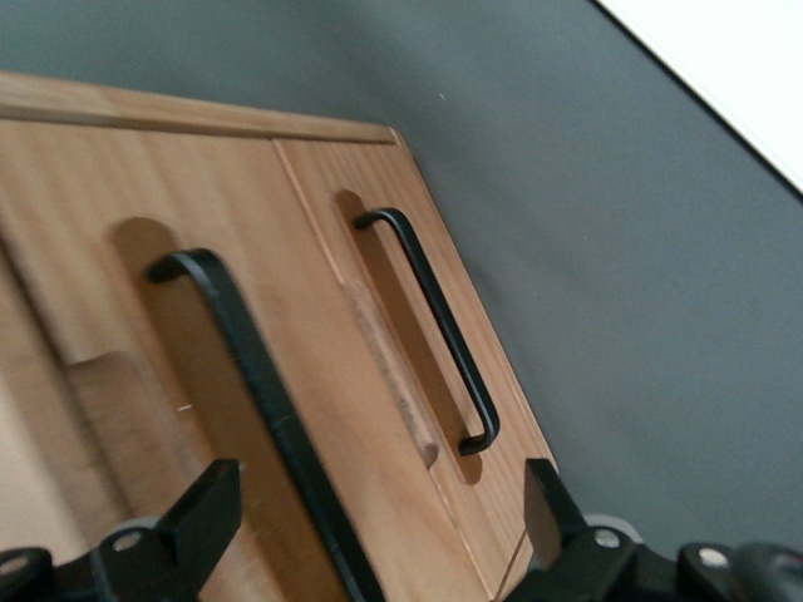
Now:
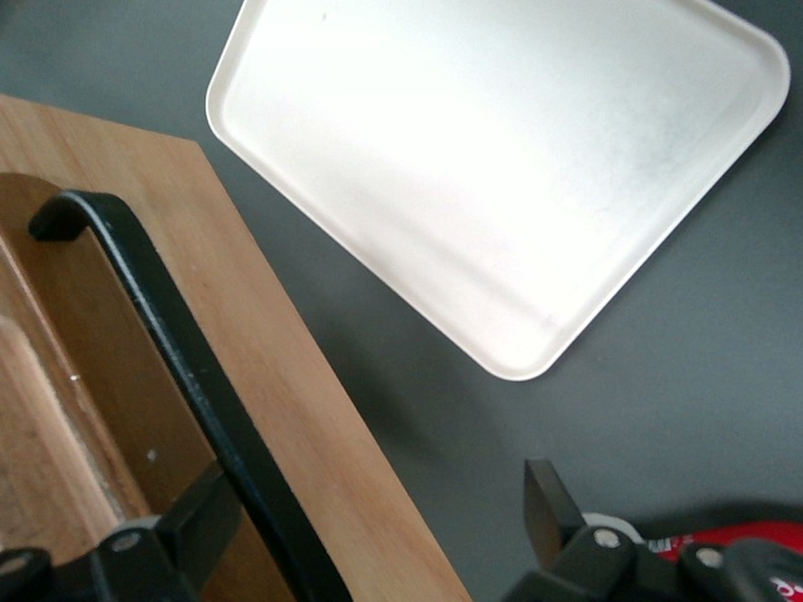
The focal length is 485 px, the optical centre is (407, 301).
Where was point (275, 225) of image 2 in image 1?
[564, 33]
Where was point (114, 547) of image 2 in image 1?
on the gripper
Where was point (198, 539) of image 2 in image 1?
on the gripper
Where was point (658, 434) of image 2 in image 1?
out of view
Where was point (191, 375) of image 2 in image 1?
moved
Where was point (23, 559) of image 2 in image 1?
on the gripper
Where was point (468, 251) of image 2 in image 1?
out of view
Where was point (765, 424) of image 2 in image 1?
out of view
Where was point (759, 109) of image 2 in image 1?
out of view
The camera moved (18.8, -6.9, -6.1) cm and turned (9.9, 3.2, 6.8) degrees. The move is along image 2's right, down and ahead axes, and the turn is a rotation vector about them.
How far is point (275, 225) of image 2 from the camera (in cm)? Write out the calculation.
Same point in image 1: (564, 33)
Lens distortion: small
Without the rotation = (564, 33) rotated by (-9.9, -3.2, -6.8) degrees = (499, 123)
Shift in x = 499 - 275 = 224 px
Pixels from centre = 499 - 407 = 92 px
Depth = (focal length * move right - pixels from centre * move ahead) / shift = (485 * 18.8 - 92 * (-6.1)) / 224 = (9118 - (-561.2)) / 224 = 9679.2 / 224 = 43.2 cm
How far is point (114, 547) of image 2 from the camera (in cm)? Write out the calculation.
Same point in image 1: it moves with the camera, so can't triangulate
Depth ~ 9.5 cm
